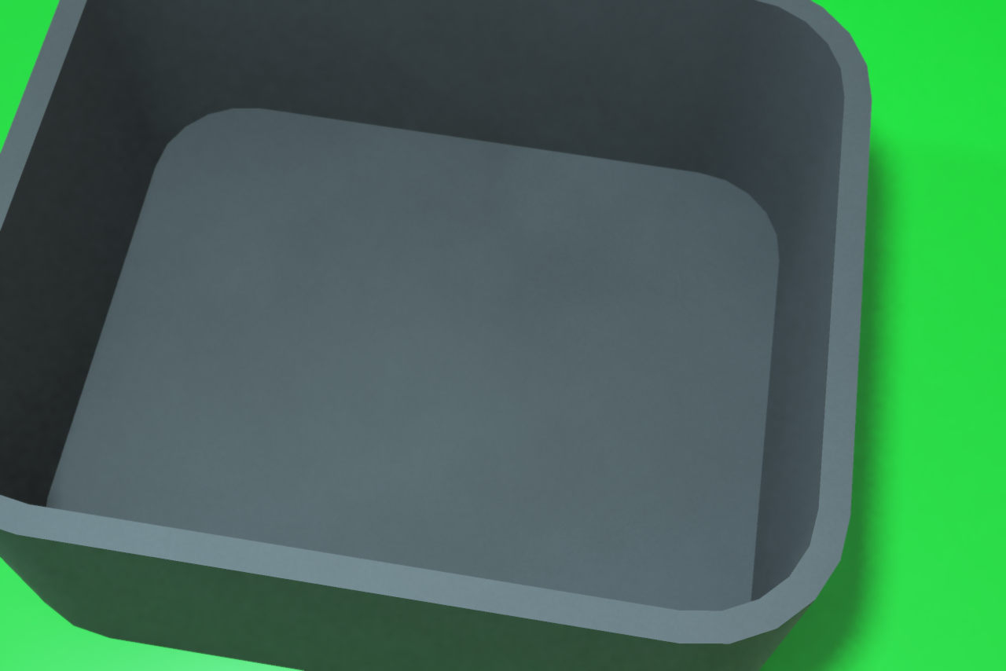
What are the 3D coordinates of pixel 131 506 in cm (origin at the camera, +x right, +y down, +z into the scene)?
(-8.9, 4.1, 33.6)

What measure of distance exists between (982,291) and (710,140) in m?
0.083

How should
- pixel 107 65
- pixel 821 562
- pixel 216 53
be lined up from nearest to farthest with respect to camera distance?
pixel 821 562 < pixel 107 65 < pixel 216 53

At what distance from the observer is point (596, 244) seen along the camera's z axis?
372 millimetres

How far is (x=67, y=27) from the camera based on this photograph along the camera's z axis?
1.018ft

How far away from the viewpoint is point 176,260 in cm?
36.7

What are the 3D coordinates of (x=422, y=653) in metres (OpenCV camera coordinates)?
(-0.017, 0.066, 0.289)

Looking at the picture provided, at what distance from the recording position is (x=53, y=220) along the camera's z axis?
31.4 centimetres

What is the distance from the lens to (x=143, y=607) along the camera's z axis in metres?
0.293

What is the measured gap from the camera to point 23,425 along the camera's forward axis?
0.315 metres

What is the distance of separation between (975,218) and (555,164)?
0.115 meters

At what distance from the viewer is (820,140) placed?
0.327 m

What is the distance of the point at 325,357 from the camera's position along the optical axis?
35.5 cm

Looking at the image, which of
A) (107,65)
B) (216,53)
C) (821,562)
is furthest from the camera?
(216,53)

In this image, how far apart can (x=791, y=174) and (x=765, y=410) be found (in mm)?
60

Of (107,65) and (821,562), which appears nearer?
(821,562)

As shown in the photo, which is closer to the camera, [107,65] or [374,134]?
[107,65]

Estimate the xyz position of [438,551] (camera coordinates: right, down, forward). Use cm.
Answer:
(-1.5, 5.1, 33.3)

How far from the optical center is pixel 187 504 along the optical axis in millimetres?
337

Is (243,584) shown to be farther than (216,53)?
No

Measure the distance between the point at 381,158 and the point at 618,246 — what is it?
69 millimetres

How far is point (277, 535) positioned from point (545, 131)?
12.9cm
